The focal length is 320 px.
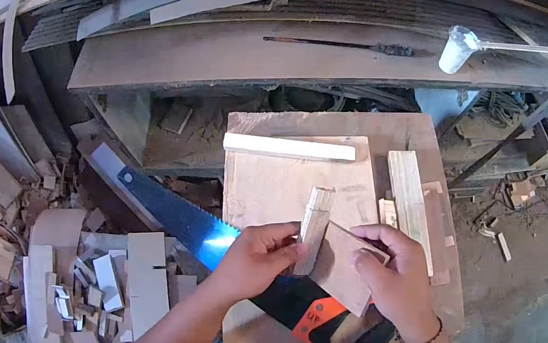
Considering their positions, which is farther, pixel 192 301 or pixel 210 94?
pixel 210 94

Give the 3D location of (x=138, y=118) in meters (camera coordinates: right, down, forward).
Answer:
(-0.444, -0.160, 0.976)

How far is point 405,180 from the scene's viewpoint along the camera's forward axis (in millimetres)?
521

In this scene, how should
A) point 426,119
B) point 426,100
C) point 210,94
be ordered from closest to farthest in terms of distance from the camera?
point 426,119 < point 426,100 < point 210,94

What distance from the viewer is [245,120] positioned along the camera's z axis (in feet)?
1.92

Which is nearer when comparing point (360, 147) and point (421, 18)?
point (360, 147)

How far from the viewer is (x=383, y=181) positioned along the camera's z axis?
0.54 m

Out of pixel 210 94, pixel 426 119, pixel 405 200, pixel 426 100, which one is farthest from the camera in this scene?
pixel 210 94

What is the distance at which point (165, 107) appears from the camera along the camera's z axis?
3.533 feet

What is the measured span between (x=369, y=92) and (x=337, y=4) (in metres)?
0.40

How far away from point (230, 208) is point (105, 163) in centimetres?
113.5

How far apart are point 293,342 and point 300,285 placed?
10.3cm

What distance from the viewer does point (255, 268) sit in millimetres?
349

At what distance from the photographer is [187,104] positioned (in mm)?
1079

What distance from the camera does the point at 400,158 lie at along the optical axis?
1.757 ft

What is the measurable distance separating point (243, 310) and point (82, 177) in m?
1.32

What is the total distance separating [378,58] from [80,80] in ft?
2.06

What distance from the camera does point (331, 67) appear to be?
609mm

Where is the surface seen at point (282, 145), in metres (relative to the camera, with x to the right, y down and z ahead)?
(0.013, -0.043, 0.538)

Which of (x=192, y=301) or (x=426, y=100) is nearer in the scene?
(x=192, y=301)

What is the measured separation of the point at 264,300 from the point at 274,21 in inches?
20.66

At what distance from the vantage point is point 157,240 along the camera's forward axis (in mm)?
833

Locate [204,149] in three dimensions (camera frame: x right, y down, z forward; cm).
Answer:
(-23.2, -6.9, 105.4)
